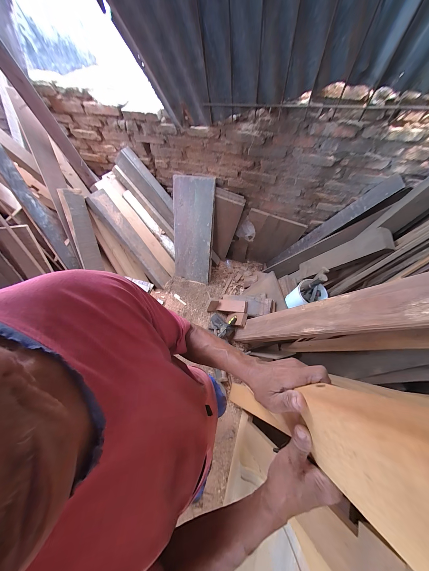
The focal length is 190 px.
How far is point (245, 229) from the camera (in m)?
1.405
